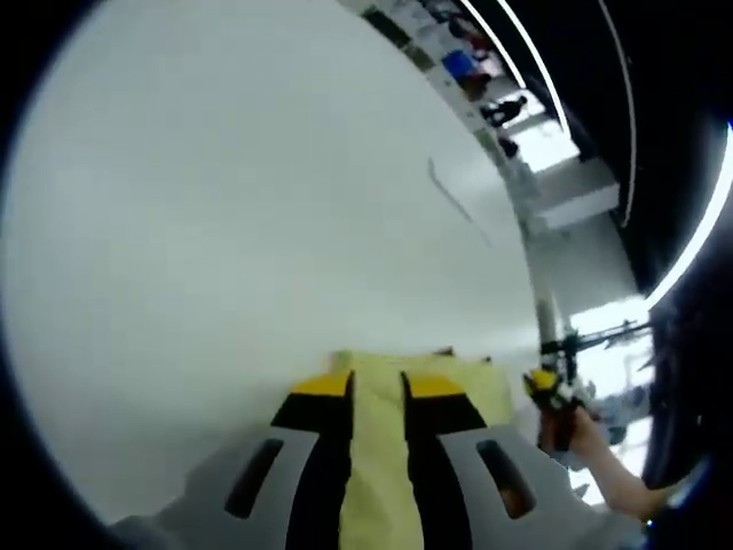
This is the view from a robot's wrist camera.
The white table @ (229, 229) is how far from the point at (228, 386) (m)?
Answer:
They're about 0.096 meters apart.
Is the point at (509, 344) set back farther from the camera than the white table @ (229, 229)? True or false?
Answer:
True.
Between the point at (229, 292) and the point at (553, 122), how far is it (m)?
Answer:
7.887 meters or so.
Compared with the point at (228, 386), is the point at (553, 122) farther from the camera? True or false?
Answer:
True.
